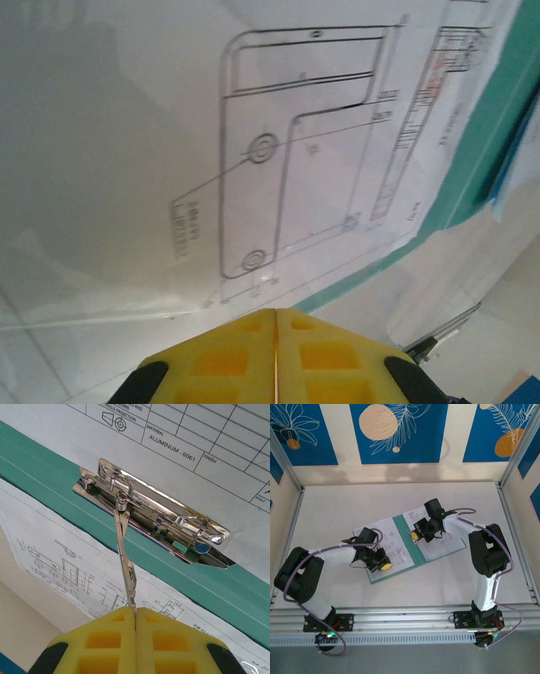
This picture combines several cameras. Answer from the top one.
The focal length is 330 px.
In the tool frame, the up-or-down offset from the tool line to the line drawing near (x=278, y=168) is 0.040 m up.
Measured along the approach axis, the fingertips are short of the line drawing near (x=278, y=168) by 0.018 m.
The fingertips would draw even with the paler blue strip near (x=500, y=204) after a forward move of 0.151 m.
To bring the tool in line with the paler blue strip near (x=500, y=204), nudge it right.
